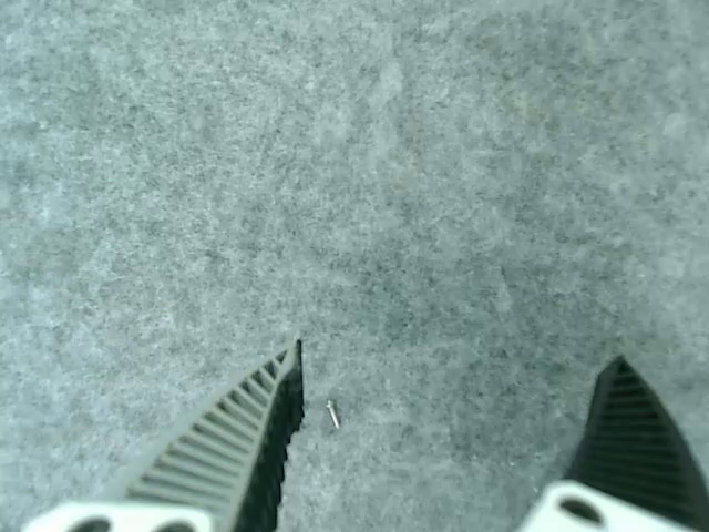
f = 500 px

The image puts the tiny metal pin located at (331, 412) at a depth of 16.3 cm.
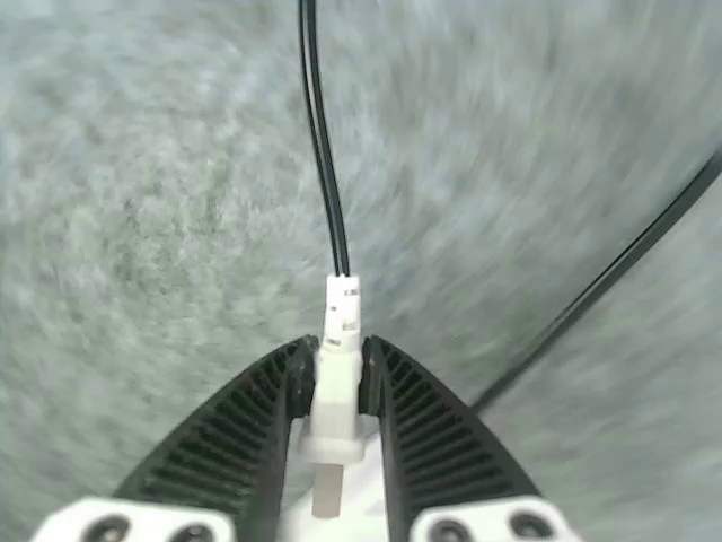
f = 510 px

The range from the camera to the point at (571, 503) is 18.0 cm.
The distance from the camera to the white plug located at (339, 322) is 12.4 cm.
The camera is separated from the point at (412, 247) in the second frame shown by 15.1 cm.
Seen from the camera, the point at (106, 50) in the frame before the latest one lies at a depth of 16.1 cm.
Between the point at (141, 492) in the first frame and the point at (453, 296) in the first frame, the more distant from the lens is the point at (453, 296) in the first frame.
